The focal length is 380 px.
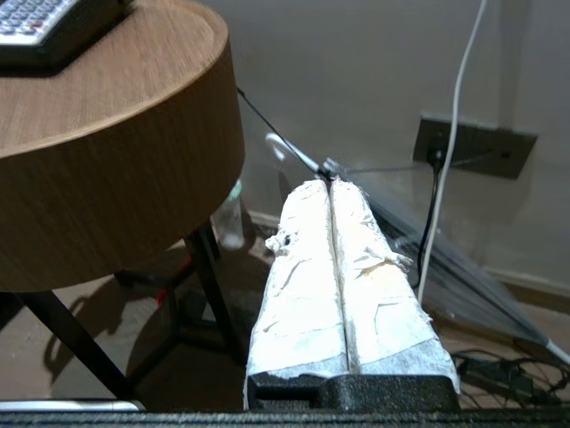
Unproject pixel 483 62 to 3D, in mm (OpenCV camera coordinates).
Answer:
(283, -217, 538)

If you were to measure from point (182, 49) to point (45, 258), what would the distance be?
0.258m

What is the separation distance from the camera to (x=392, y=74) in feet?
1.969

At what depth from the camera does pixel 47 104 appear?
0.348 metres

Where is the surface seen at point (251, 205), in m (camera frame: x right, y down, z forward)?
(-0.083, -0.020, 0.963)

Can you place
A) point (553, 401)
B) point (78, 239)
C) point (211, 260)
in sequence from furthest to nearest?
point (553, 401) → point (211, 260) → point (78, 239)

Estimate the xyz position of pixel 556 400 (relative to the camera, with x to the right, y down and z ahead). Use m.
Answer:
(0.514, 0.354, 0.701)

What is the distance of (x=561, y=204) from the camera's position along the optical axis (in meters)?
0.647

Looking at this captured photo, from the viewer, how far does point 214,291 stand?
584 millimetres

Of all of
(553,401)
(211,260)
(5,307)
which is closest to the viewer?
(211,260)

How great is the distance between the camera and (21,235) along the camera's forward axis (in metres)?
0.328

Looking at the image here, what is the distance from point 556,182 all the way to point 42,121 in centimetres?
72.1

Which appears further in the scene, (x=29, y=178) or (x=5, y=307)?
(x=5, y=307)

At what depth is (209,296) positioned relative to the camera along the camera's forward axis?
0.596m

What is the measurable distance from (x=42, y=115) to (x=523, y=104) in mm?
610

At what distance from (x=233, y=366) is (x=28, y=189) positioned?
58.1 cm

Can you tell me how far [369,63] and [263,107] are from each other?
21.9 cm

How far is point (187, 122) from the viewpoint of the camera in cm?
36.0

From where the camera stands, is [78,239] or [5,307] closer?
[78,239]

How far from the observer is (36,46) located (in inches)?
14.82

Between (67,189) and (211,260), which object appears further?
(211,260)

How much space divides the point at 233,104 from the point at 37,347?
0.738 metres

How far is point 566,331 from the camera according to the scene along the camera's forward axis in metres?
0.785
